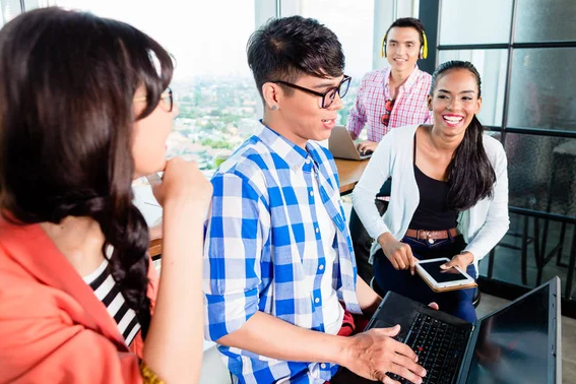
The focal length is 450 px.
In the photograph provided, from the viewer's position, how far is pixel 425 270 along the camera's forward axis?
1549 mm

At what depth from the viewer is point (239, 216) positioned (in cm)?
98

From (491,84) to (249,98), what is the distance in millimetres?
1423

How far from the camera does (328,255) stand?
118 centimetres

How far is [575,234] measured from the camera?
2.50 m

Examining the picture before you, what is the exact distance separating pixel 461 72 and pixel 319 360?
130cm

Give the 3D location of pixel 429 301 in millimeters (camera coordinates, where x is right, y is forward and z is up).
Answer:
(481, 1536, -372)

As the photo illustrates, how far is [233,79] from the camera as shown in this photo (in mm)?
2235

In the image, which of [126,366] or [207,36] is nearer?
[126,366]

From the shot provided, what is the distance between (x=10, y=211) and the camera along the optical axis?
60 centimetres

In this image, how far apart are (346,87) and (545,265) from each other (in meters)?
2.13

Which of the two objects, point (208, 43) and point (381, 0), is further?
point (381, 0)

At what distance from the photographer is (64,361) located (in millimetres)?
569

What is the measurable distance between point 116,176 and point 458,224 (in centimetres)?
163

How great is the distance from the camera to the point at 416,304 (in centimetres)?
126

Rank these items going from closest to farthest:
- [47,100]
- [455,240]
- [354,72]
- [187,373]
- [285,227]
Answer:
1. [47,100]
2. [187,373]
3. [285,227]
4. [455,240]
5. [354,72]

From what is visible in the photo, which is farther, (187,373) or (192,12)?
(192,12)

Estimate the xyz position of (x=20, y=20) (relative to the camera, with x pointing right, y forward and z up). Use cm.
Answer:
(-34, 58, 22)

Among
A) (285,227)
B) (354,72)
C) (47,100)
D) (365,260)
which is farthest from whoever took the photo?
(354,72)

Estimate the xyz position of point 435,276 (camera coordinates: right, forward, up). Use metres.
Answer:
(0.49, 1.51, -0.28)

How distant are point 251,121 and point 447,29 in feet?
4.44

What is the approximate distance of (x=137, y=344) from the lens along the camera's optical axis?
0.84m

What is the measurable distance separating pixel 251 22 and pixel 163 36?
618 mm
